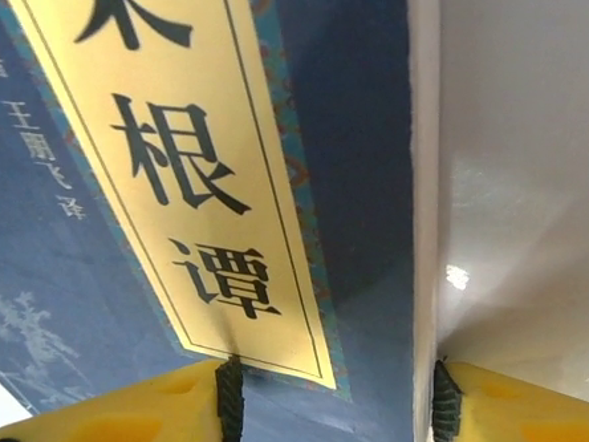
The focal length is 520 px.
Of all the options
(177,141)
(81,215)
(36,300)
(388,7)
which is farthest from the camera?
(36,300)

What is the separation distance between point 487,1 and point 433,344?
0.056 meters

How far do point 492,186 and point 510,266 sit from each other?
14mm

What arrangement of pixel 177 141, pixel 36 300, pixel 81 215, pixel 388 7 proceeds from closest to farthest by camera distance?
pixel 388 7 → pixel 177 141 → pixel 81 215 → pixel 36 300

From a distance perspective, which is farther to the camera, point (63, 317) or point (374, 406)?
point (63, 317)

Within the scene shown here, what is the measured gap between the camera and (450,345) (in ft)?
0.291

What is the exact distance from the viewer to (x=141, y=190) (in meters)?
0.077

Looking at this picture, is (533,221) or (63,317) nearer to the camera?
(533,221)

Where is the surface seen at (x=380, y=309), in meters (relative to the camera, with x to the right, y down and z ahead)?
(0.012, 0.012, 0.073)

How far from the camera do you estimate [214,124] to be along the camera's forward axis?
0.064 meters

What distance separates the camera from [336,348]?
83mm

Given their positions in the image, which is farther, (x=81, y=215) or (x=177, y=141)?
(x=81, y=215)

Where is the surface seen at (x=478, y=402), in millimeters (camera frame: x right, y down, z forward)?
(26, 26, 73)

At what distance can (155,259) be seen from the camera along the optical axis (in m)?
0.087

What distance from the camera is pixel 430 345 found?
0.276 ft

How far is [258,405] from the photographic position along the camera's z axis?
10.6 centimetres

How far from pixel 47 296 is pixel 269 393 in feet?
0.167

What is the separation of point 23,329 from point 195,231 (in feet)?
0.247

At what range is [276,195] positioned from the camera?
0.065 m

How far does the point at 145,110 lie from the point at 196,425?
0.042m

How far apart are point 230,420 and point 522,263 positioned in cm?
5.2

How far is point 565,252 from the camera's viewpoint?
0.215 ft

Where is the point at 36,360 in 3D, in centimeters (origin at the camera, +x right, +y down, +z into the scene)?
(-6.5, 3.5, 13.8)
